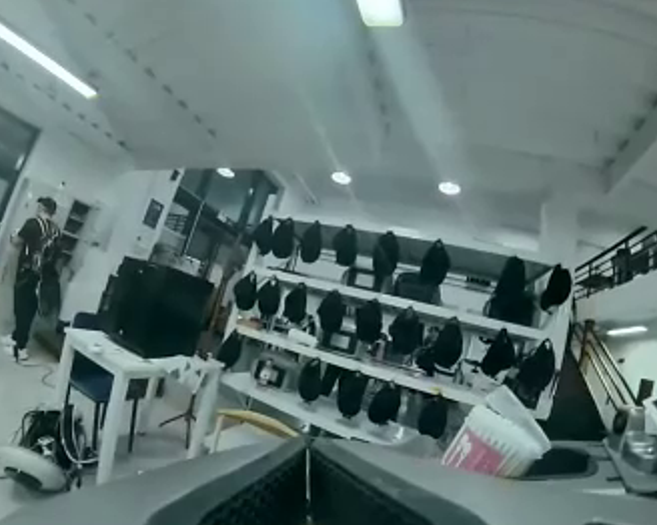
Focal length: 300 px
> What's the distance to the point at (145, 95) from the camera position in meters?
~2.52 meters
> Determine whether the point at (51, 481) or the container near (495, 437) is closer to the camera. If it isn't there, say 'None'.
The container near (495, 437)
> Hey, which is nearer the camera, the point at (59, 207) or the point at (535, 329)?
The point at (535, 329)
